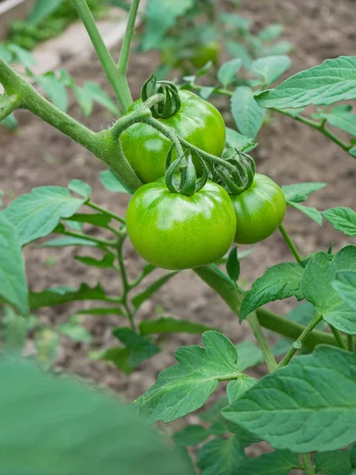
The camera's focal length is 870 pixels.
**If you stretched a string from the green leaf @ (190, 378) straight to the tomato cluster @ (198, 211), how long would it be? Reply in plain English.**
Roughly 3.8 in.

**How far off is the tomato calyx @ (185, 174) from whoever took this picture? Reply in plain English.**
The depth is 20.0 in.

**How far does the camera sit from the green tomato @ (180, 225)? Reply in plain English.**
Looks like 19.7 in.

